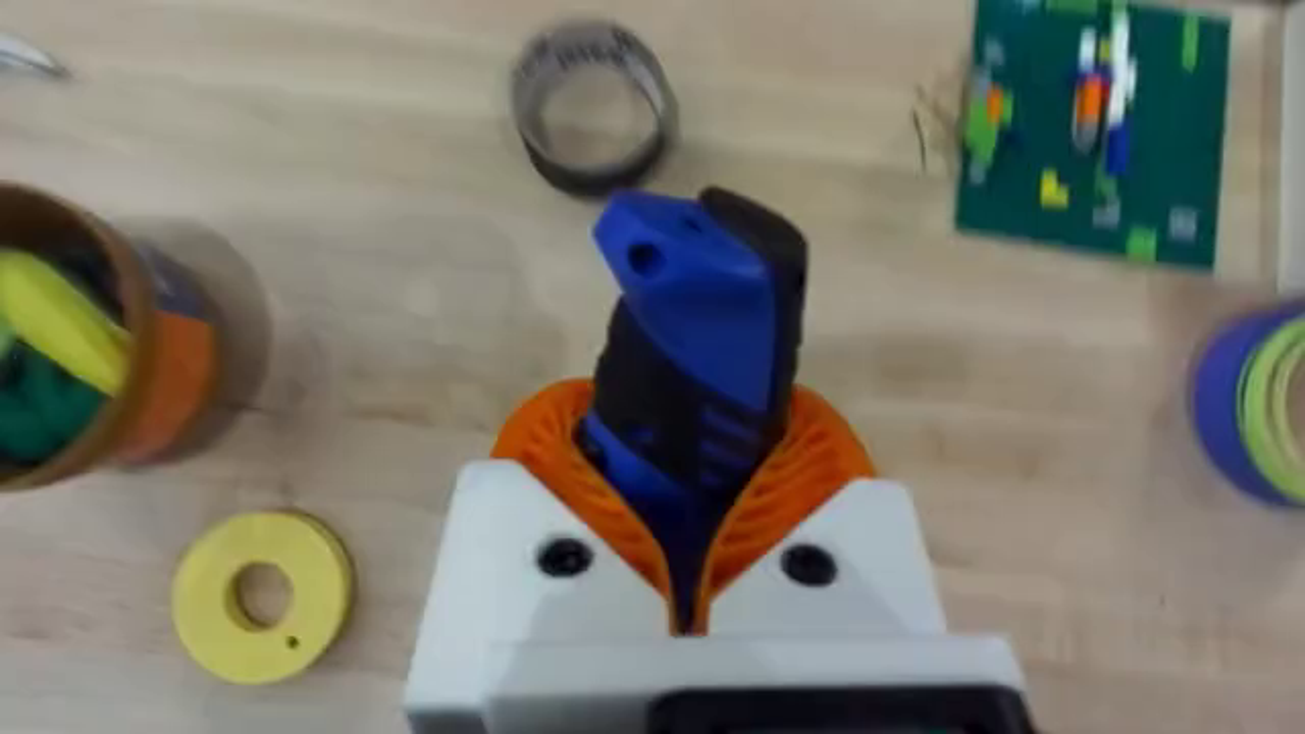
the yellow disc - width - 0.09 metres.
